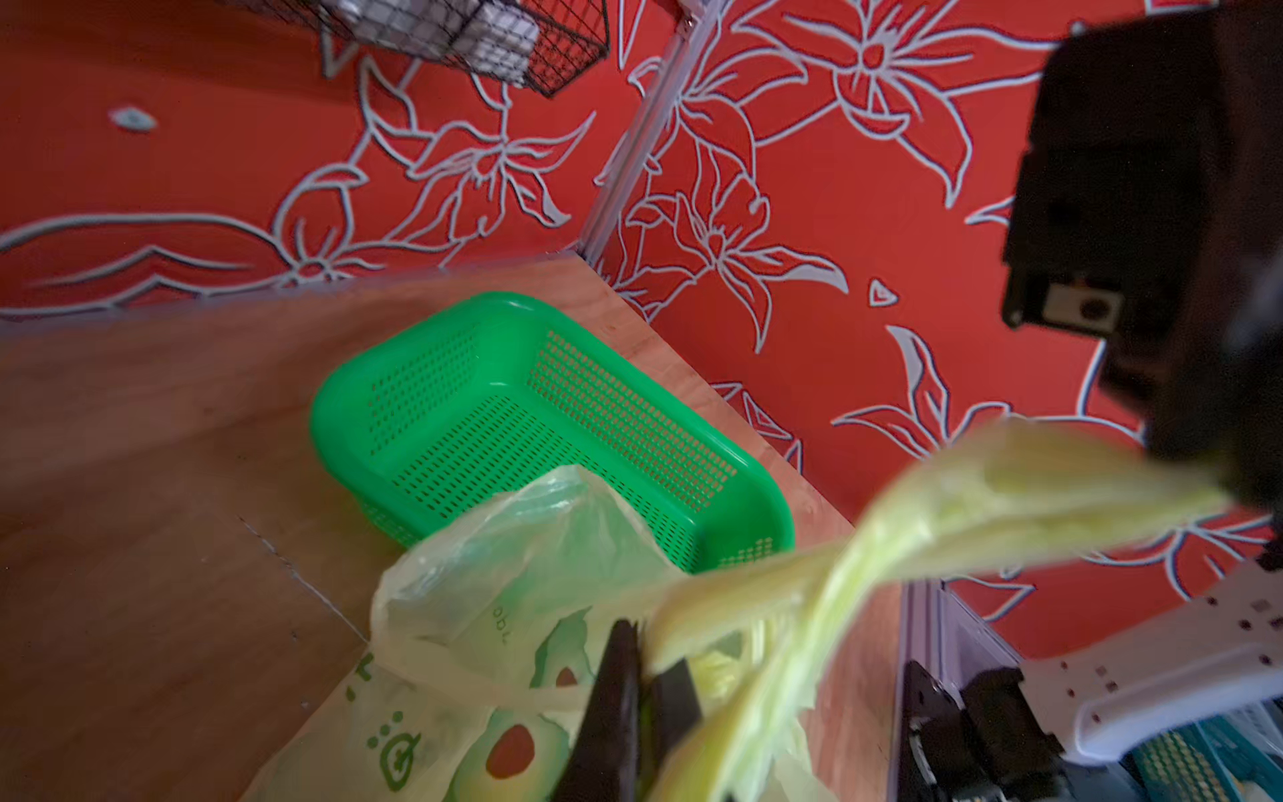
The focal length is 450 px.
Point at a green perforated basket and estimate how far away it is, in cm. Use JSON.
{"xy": [492, 396], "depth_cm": 47.5}
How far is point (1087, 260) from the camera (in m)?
0.103
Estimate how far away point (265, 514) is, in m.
0.310
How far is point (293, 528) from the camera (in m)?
0.313
